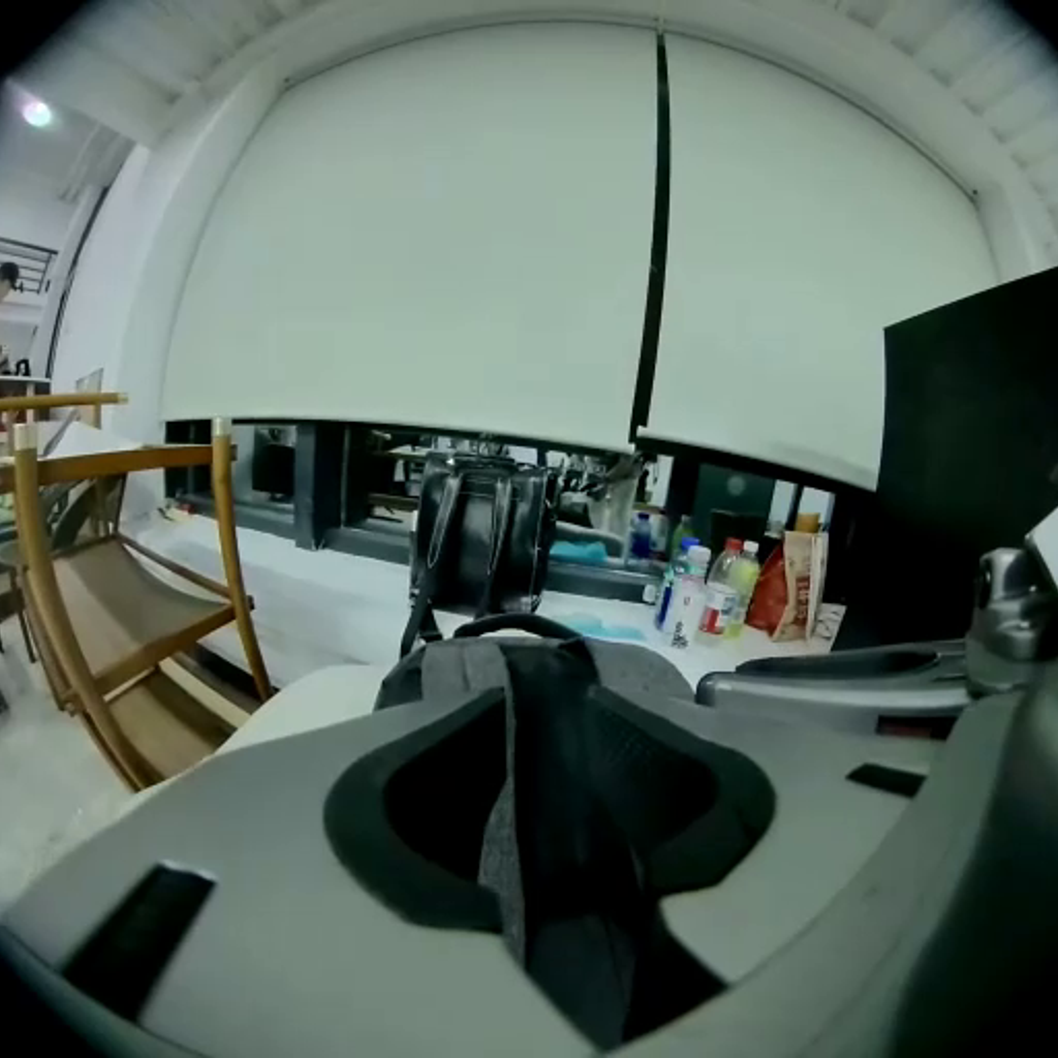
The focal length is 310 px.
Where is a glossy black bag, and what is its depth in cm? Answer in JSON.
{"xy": [482, 534], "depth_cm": 55.4}
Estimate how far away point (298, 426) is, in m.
0.669
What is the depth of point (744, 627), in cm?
67.5
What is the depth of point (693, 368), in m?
0.565
